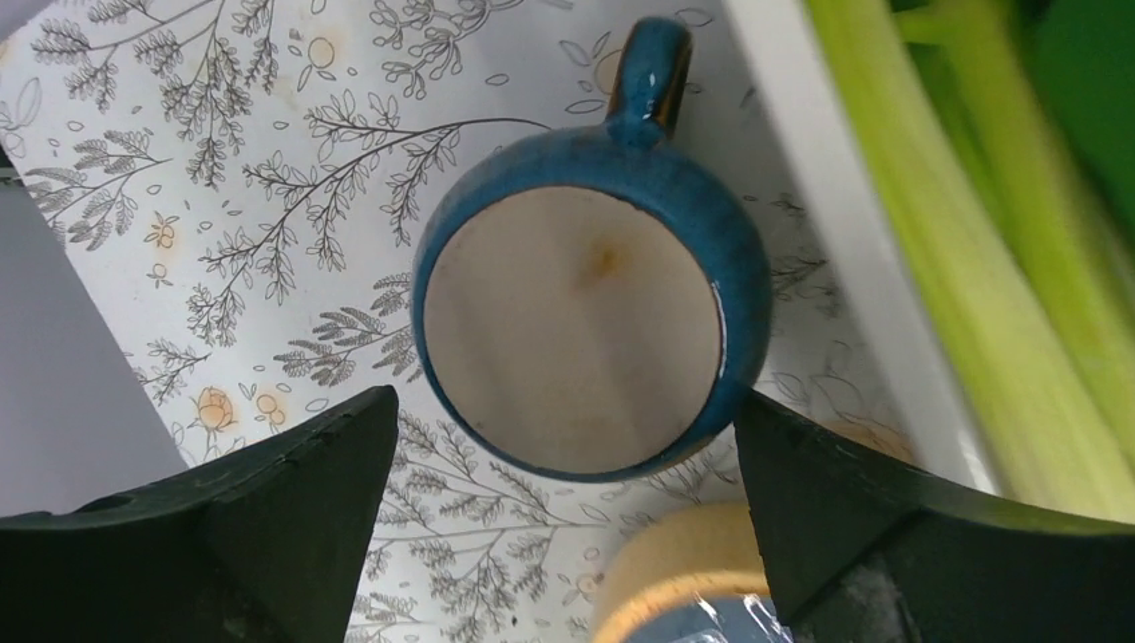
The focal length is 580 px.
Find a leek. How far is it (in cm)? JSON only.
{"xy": [1054, 448], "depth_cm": 12.7}
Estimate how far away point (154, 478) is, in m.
0.274
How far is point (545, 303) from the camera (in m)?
0.117
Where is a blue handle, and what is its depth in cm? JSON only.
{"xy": [660, 43], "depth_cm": 11.7}
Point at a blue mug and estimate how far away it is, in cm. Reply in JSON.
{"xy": [593, 308], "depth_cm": 11.5}
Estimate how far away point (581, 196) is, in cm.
11.0
